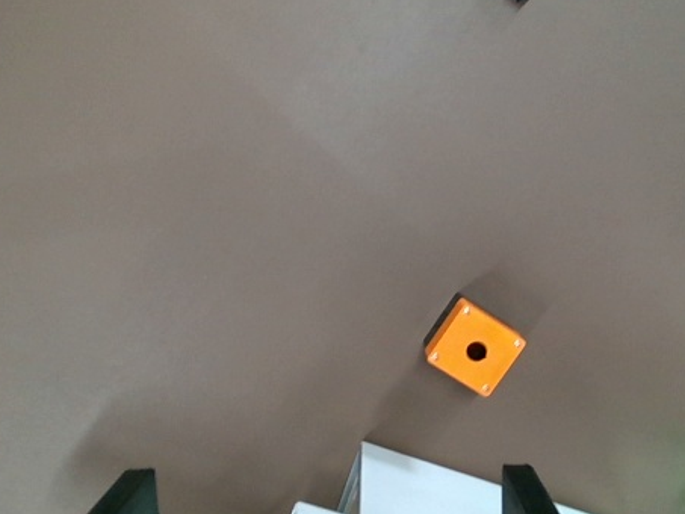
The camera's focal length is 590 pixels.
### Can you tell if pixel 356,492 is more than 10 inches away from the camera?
yes

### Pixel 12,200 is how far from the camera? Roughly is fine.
approx. 26 inches

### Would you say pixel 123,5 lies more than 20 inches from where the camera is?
yes

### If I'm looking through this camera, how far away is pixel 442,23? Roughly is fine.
approx. 24 inches

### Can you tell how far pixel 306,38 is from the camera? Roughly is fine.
approx. 24 inches

